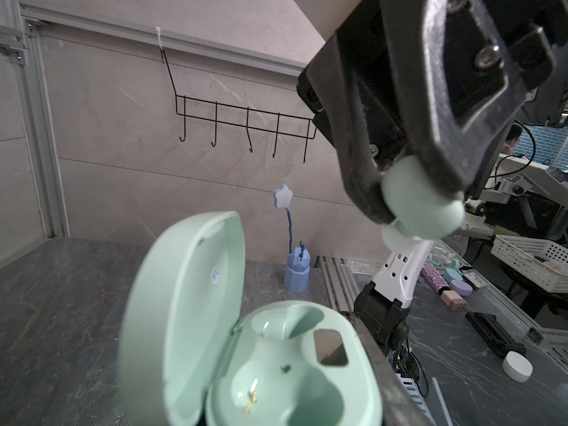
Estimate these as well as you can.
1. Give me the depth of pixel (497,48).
The range from the camera to pixel (497,48) is 8 cm.
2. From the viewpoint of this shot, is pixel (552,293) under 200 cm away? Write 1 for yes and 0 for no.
1
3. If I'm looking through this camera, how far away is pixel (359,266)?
From the viewpoint of this photo, pixel (359,266) is 74 cm away.
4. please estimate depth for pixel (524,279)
Pixel (524,279) sits 93 cm from the camera.
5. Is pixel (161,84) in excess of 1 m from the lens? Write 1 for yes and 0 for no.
0
